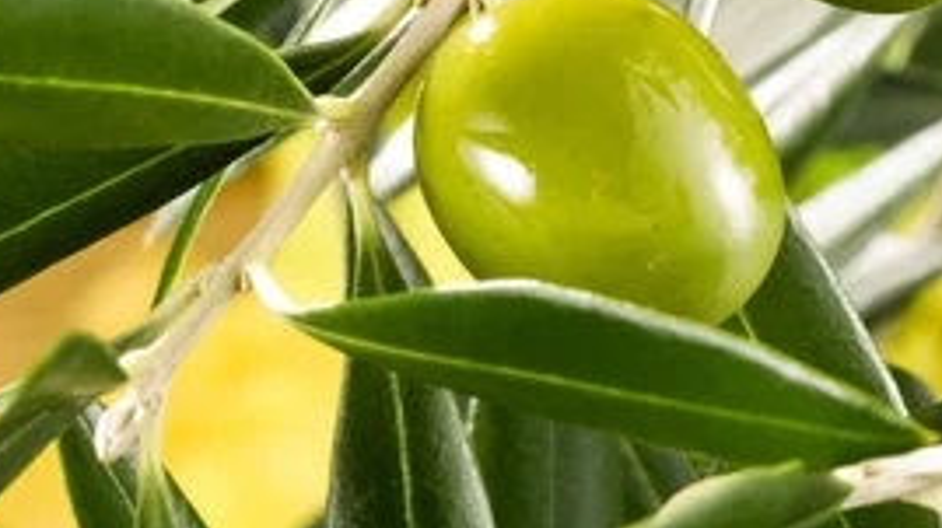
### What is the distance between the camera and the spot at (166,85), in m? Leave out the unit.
0.209

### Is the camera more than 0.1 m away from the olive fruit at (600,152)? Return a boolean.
True

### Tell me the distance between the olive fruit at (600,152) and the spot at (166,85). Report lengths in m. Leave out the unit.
0.026

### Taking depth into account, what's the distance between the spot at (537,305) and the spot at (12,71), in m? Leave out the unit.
0.033

